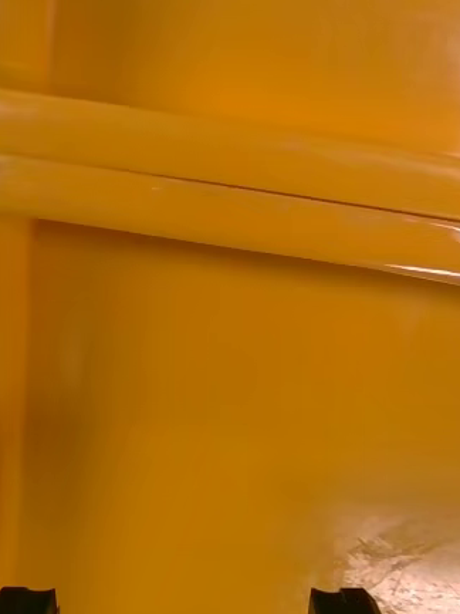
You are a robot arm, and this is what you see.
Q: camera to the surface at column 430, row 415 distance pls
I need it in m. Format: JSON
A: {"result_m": 0.23}
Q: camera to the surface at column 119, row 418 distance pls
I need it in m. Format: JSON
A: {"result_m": 0.23}
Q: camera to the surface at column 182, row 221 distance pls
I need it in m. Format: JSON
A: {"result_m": 0.14}
